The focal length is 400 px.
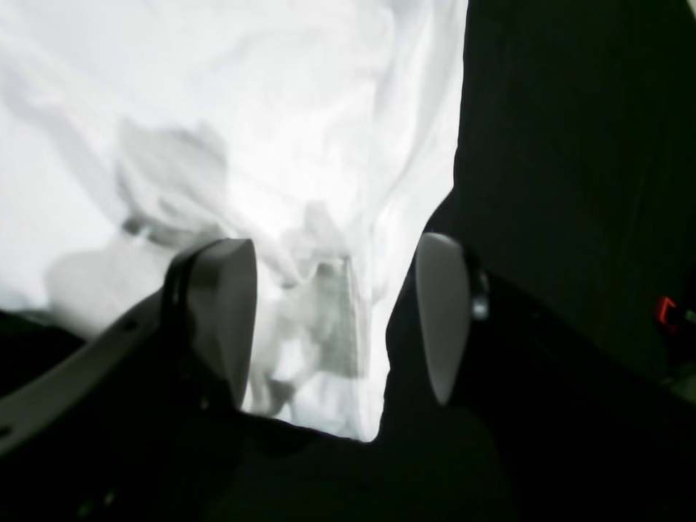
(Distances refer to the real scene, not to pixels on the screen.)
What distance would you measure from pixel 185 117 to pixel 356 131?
94 millimetres

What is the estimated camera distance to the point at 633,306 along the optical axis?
44.2 cm

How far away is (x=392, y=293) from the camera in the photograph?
0.25 metres

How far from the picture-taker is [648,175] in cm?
45.7

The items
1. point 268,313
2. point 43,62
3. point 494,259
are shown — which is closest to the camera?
point 43,62

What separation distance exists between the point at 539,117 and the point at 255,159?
25.7 centimetres

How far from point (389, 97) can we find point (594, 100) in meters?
0.26

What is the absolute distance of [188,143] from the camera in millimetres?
175

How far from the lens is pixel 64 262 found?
0.15m

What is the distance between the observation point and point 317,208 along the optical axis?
215 millimetres

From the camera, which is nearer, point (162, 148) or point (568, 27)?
point (162, 148)

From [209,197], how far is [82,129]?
0.06 meters

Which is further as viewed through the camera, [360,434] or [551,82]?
[551,82]

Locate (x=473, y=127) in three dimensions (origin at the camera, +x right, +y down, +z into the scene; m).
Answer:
(0.089, -0.096, 0.287)

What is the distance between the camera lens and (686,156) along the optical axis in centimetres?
51.8

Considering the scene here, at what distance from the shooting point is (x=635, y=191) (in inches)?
17.31

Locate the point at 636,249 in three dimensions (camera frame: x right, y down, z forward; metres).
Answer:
(0.316, -0.013, 0.445)

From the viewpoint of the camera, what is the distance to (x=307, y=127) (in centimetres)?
20.9

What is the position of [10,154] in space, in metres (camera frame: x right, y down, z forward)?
(-0.123, -0.039, 0.139)

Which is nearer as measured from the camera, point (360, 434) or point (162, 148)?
point (162, 148)

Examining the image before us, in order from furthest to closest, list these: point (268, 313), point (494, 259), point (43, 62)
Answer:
point (494, 259), point (268, 313), point (43, 62)

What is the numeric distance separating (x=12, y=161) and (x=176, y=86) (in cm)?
6.9
